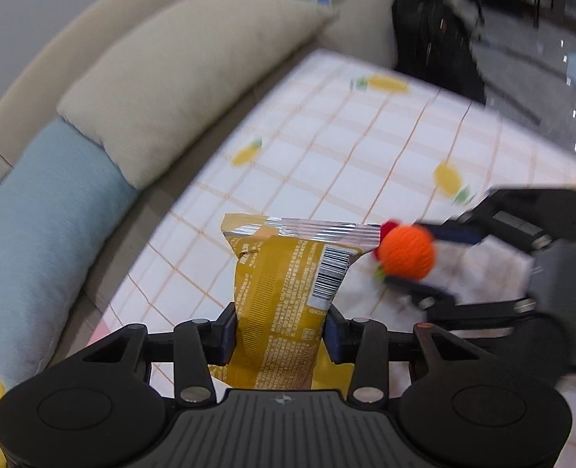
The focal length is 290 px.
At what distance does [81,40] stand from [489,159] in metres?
1.120

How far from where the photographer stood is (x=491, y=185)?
246mm

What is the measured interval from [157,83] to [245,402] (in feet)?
1.355

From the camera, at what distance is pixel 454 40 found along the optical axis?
21.68 inches

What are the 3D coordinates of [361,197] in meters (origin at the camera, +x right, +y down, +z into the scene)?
(0.074, -0.037, 0.287)

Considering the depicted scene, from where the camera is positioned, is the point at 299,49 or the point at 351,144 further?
the point at 299,49

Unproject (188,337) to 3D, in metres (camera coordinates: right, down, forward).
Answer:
(-0.032, 0.033, 0.087)

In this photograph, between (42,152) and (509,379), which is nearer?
(509,379)

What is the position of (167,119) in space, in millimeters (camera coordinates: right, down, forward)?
(-151, -146, 331)

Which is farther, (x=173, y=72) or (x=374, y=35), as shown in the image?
(x=374, y=35)

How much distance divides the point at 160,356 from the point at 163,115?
32.9 cm

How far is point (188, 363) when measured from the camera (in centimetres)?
7.3

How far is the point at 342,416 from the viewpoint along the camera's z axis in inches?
2.08

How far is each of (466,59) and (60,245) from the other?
3.176ft

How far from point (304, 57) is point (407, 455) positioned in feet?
1.746

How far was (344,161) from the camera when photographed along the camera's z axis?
31.1 centimetres

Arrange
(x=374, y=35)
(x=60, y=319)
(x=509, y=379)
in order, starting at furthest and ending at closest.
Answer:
(x=374, y=35)
(x=60, y=319)
(x=509, y=379)

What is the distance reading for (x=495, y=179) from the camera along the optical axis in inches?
9.72

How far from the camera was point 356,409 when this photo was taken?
55 millimetres

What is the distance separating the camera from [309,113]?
36.1cm

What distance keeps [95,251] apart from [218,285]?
0.202 m

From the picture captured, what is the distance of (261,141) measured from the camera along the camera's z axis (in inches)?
14.20

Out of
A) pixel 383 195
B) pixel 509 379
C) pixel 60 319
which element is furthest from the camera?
pixel 60 319
